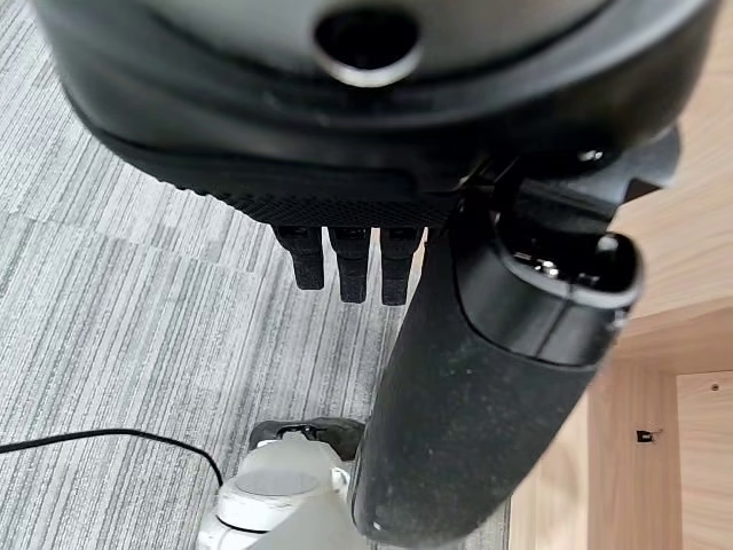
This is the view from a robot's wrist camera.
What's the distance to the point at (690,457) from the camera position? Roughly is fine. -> 600 mm
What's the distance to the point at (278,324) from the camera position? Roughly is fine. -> 596 mm
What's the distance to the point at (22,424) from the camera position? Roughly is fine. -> 484 mm
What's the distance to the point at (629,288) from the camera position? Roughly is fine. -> 57 mm
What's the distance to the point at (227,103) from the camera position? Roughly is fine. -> 49 mm
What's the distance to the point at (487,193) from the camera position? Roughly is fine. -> 63 mm
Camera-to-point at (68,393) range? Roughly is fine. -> 509 mm
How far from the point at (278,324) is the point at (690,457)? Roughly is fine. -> 754 mm
